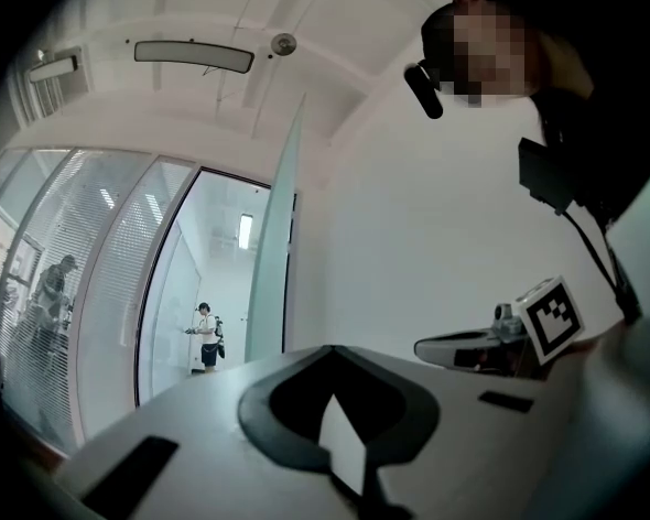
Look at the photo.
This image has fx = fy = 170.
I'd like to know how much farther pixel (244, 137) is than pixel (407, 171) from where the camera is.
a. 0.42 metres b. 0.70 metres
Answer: b.
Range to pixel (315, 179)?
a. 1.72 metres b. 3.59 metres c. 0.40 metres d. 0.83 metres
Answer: a.
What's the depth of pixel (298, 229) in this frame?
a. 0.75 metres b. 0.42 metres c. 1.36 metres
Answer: c.
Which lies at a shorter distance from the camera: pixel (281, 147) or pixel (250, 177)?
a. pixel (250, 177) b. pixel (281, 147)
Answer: a.
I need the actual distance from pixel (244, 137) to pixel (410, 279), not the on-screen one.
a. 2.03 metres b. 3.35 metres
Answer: a.
